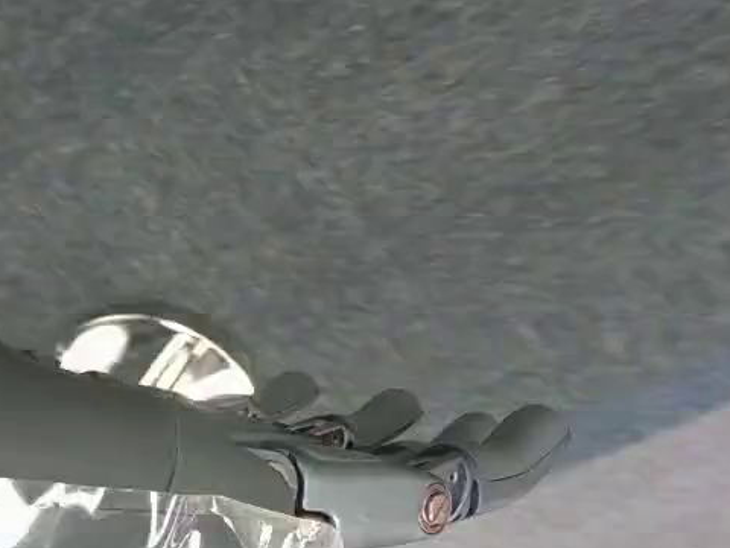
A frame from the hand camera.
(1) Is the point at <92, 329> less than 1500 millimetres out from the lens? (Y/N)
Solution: Y
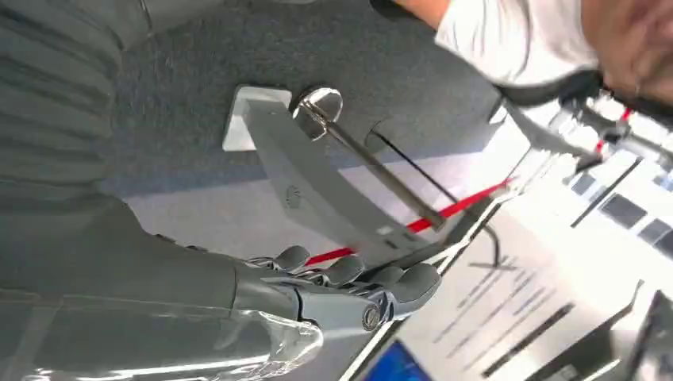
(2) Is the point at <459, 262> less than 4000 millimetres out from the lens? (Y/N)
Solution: N
